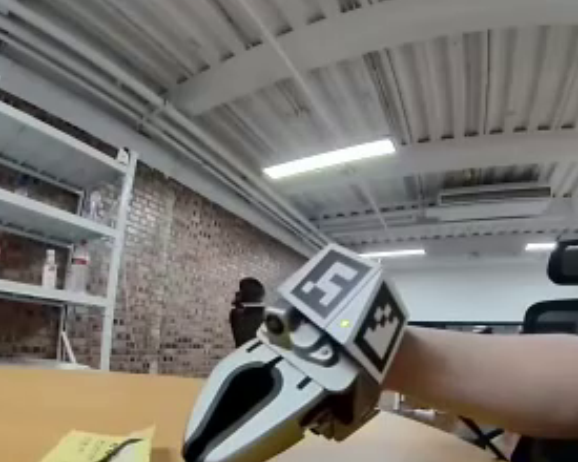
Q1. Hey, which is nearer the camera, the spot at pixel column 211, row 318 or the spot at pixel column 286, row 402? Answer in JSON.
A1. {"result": "spot at pixel column 286, row 402"}

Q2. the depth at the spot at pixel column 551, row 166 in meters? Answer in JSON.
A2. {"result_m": 3.43}

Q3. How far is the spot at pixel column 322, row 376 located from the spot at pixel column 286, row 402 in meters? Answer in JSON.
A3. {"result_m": 0.03}

